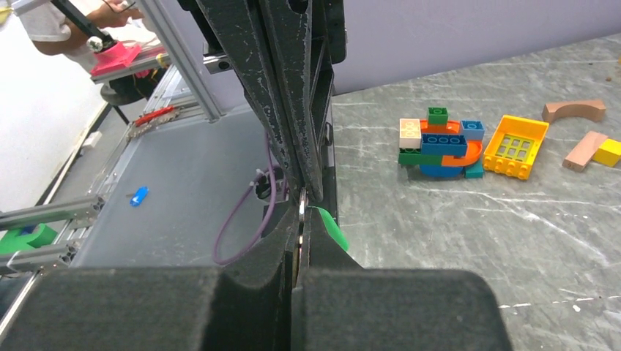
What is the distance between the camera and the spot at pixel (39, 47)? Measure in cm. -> approximately 109.2cm
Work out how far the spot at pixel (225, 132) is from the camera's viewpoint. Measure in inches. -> approximately 29.2in
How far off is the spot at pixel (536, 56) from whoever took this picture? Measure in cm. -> approximately 65.2cm
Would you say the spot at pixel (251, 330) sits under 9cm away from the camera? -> yes
